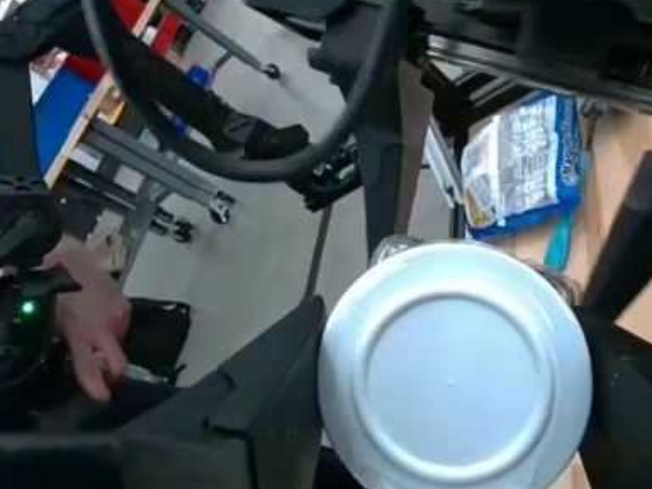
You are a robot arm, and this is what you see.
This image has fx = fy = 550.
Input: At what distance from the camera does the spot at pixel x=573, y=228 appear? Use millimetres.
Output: 442 millimeters
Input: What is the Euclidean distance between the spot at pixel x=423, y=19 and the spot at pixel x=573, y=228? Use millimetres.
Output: 339 millimeters
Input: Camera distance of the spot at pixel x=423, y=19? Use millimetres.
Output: 158 millimeters
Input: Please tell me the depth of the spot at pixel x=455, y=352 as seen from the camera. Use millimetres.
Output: 88 millimeters
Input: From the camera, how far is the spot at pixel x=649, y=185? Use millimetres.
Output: 148 millimeters
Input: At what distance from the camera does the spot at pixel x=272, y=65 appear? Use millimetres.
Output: 3425 millimeters
